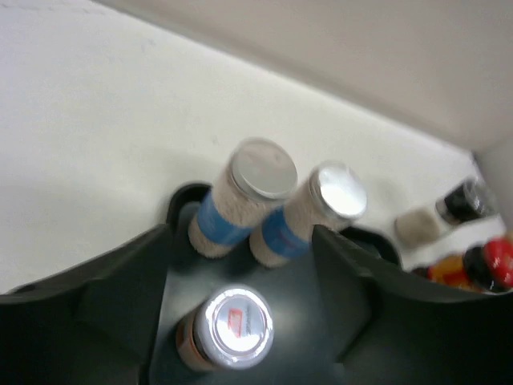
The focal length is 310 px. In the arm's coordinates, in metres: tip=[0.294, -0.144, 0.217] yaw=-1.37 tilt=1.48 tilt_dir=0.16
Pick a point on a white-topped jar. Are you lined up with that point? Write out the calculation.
White-topped jar: at (330, 200)
Spot straight below the gripper: (155, 319)
Gap right in the picture: about 0.108 m
Gap up in the picture: about 0.079 m
Picture right, in the arm's axes = (cos(yaw), sin(yaw)) = (cos(-1.37), sin(-1.37)) = (0.199, -0.980)
Picture up, in the arm's axes = (-sin(yaw), cos(yaw)) = (0.980, 0.199)
Move = gap right * picture right + gap up * picture up = 0.108 * (0.199, -0.980) + 0.079 * (0.980, 0.199) = (0.099, -0.090) m
New position = tip + move = (0.294, -0.144) + (0.099, -0.090) = (0.393, -0.234) m
Distance to move = sqrt(0.099^2 + (-0.090)^2) = 0.134 m
Lined up (within 0.02 m)? 0.134 >= 0.02, so no
